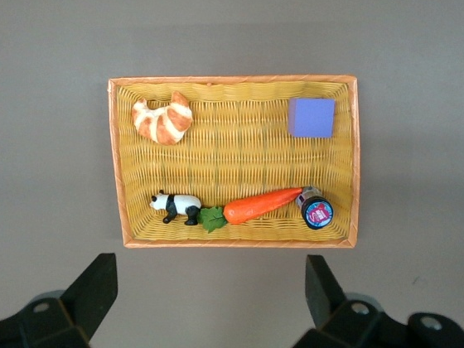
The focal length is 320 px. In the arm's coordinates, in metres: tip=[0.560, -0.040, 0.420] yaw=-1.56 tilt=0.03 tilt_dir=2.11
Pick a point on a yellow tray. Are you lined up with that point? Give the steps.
Yellow tray: at (237, 152)
Where the gripper would land: (231, 163)
Offset right in the image: about 0.010 m
Offset up in the image: about 0.019 m
Image right, in the arm's axes = (cos(yaw), sin(yaw)) = (cos(-1.56), sin(-1.56)) = (0.011, -1.000)
Image up, in the arm's axes = (-sin(yaw), cos(yaw)) = (1.000, 0.011)
Move = offset right * image right + offset up * image up = 0.010 * (0.011, -1.000) + 0.019 * (1.000, 0.011) = (0.019, -0.010) m
New position = tip + move = (0.560, -0.040) + (0.019, -0.010) = (0.579, -0.050) m
Distance to move = sqrt(0.019^2 + (-0.010)^2) = 0.021 m
Lined up (within 0.02 m)? 0.021 >= 0.02, so no
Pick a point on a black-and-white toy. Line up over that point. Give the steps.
Black-and-white toy: at (185, 205)
Where the gripper would land: (231, 163)
Offset right in the image: about -0.082 m
Offset up in the image: about -0.068 m
Image right, in the arm's axes = (cos(yaw), sin(yaw)) = (cos(-1.56), sin(-1.56)) = (0.011, -1.000)
Image up, in the arm's axes = (-sin(yaw), cos(yaw)) = (1.000, 0.011)
Move = offset right * image right + offset up * image up = -0.082 * (0.011, -1.000) + (-0.068) * (1.000, 0.011) = (-0.069, 0.081) m
New position = tip + move = (0.560, -0.040) + (-0.069, 0.081) = (0.491, 0.041) m
Distance to move = sqrt((-0.069)^2 + 0.081^2) = 0.106 m
Lined up before moving (within 0.02 m)? 0.106 >= 0.02, so no
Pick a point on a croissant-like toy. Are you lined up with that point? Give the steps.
Croissant-like toy: at (165, 124)
Where the gripper would land: (231, 163)
Offset right in the image: about -0.106 m
Offset up in the image: about 0.073 m
Image right, in the arm's axes = (cos(yaw), sin(yaw)) = (cos(-1.56), sin(-1.56)) = (0.011, -1.000)
Image up, in the arm's axes = (-sin(yaw), cos(yaw)) = (1.000, 0.011)
Move = offset right * image right + offset up * image up = -0.106 * (0.011, -1.000) + 0.073 * (1.000, 0.011) = (0.072, 0.107) m
New position = tip + move = (0.560, -0.040) + (0.072, 0.107) = (0.632, 0.067) m
Distance to move = sqrt(0.072^2 + 0.107^2) = 0.129 m
Lined up (within 0.02 m)? 0.129 >= 0.02, so no
